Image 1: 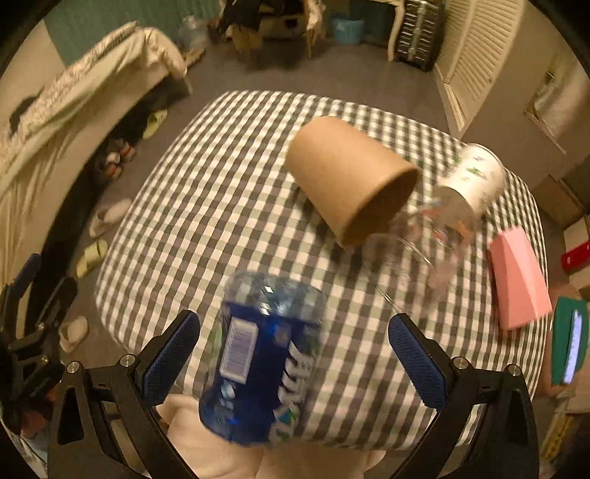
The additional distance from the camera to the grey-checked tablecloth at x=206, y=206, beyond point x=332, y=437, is 0.08 m.
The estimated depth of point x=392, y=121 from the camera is 0.26 m.
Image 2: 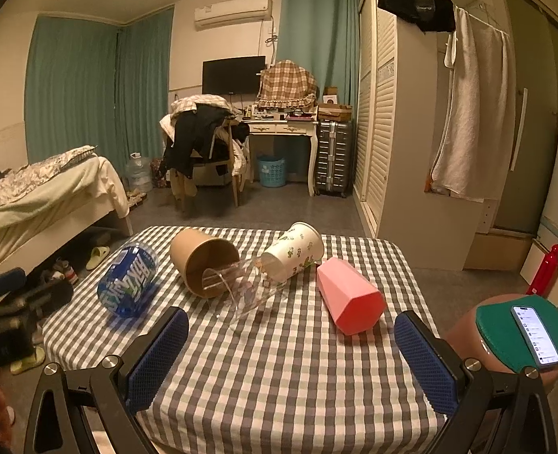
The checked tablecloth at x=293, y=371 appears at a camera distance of 0.23 m.
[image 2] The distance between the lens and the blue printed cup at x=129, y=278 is 0.28 m.
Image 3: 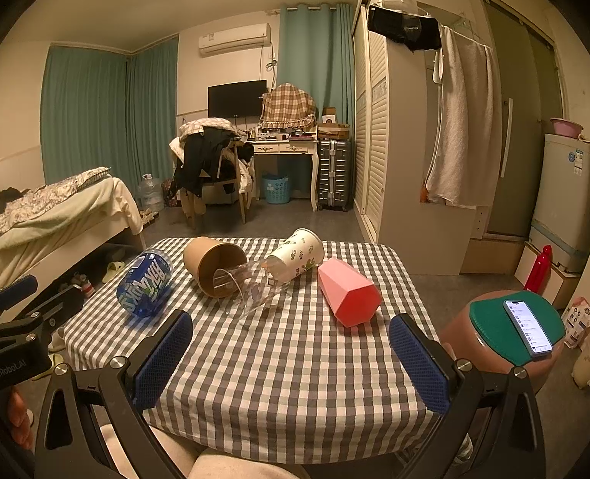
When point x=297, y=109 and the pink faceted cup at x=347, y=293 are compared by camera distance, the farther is point x=297, y=109.
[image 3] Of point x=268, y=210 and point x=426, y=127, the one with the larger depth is point x=268, y=210.
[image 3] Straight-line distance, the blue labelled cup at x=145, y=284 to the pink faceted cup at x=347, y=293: 0.28 m.
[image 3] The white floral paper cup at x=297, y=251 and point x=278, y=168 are 2.41 m apart.
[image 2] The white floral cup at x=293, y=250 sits 0.36 m from the camera.
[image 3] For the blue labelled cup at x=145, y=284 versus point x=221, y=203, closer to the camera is the blue labelled cup at x=145, y=284.
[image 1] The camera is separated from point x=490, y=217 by 0.21 m.
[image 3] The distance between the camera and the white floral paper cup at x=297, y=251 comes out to 0.38 m.
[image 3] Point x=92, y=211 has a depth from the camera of 1.00 m.
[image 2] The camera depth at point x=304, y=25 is 2.02 m.
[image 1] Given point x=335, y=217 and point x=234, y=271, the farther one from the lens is point x=234, y=271.
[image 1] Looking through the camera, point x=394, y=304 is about 0.18 m away.
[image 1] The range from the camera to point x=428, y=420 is 0.14 m.
